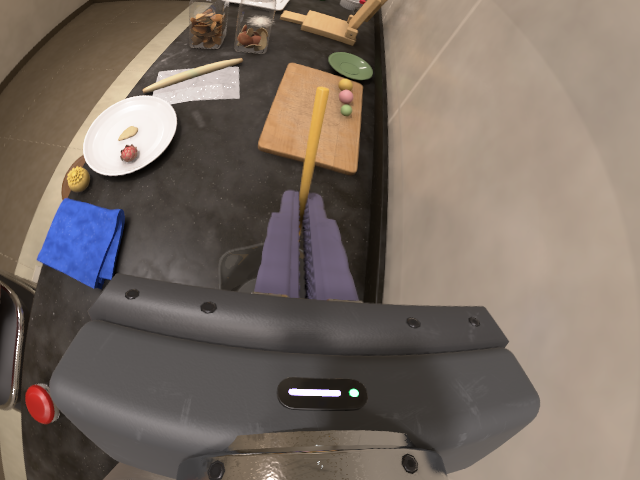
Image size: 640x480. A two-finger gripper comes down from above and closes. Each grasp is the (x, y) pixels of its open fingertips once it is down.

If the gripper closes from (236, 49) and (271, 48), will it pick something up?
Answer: No

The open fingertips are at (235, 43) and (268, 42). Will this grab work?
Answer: Yes

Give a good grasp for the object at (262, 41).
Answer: [[235, 41], [269, 44]]

